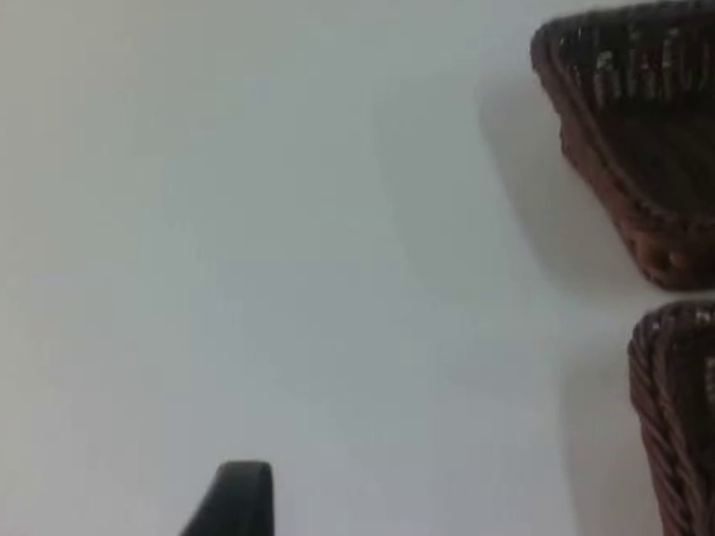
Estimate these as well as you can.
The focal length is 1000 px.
camera distance the point at (22, 66) minus the point at (587, 271) (cm): 13.0
nearest pick (the point at (238, 182), the point at (496, 441)): point at (496, 441)
depth of the point at (133, 161) (cm): 62.2
distance from camera to the point at (604, 256) (cm): 56.8
point-to-point distance the point at (604, 256)–the point at (238, 182) (cm): 21.8
depth at the point at (200, 264) (cm): 56.2
